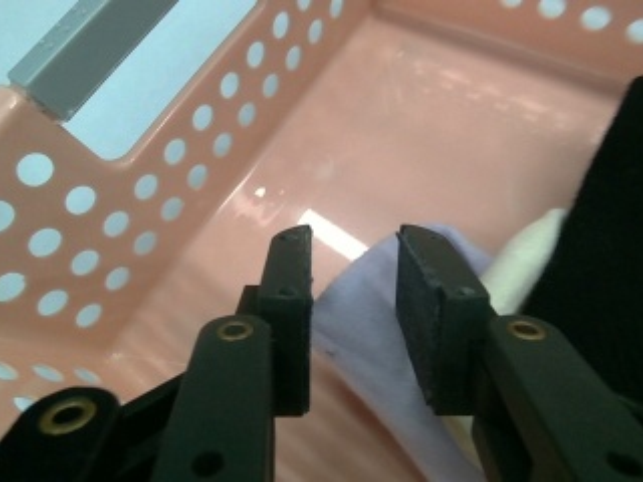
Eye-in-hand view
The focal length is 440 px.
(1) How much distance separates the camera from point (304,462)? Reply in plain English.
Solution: The depth of point (304,462) is 132mm.
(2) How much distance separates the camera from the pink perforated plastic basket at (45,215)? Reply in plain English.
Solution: The depth of the pink perforated plastic basket at (45,215) is 118mm.
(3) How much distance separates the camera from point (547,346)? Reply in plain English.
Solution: The depth of point (547,346) is 67mm.
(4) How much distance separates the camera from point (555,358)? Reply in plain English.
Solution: The depth of point (555,358) is 64mm.
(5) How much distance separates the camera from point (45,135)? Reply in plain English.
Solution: The depth of point (45,135) is 109mm.
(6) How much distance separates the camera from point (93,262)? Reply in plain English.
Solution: The depth of point (93,262) is 136mm.
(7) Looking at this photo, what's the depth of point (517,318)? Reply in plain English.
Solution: The depth of point (517,318) is 74mm.
